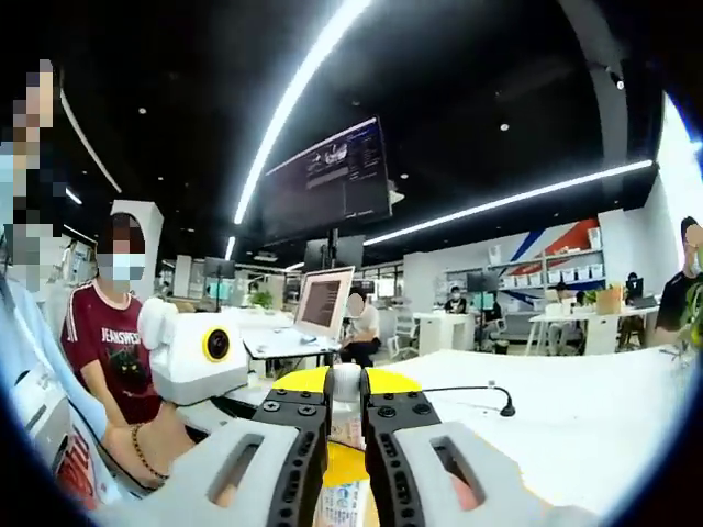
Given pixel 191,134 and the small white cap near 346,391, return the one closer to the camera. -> The small white cap near 346,391.
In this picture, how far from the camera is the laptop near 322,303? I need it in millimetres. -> 787 mm.
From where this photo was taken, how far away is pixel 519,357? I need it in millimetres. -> 735 mm.
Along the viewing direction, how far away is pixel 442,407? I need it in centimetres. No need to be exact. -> 44 cm.
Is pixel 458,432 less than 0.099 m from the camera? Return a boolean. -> True
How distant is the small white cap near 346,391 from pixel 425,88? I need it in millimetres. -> 2468 mm.
